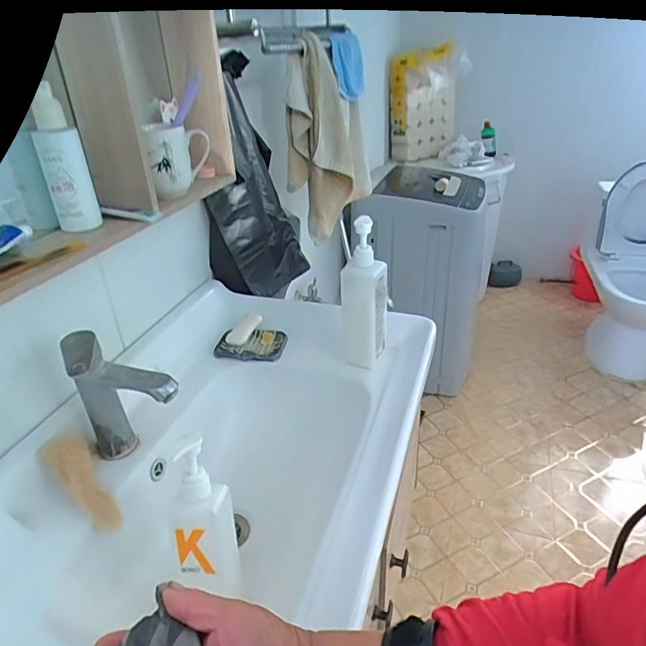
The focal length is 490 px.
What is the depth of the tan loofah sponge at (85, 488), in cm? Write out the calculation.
Edge pixels: (51, 438), (120, 527)
Actual size ≈ 14.3 cm
Size in the image = √((120 − 51)² + (527 − 438)²) = 113 px
Distance from the camera = focal length × actual size ÷ size in the image = 490 × 14.3 ÷ 113 = 62.0 cm
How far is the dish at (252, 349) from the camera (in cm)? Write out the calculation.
Edge pixels: (216, 344), (286, 345)
Actual size ≈ 12.4 cm
Size in the image = √((286 − 216)² + (345 − 344)²) = 70 px
Distance from the camera = focal length × actual size ÷ size in the image = 490 × 12.4 ÷ 70 = 86.8 cm
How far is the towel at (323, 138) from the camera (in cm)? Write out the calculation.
Edge pixels: (302, 34), (331, 235)
Actual size ≈ 40.9 cm
Size in the image = √((331 − 302)² + (235 − 34)²) = 203 px
Distance from the camera = focal length × actual size ÷ size in the image = 490 × 40.9 ÷ 203 = 98.7 cm
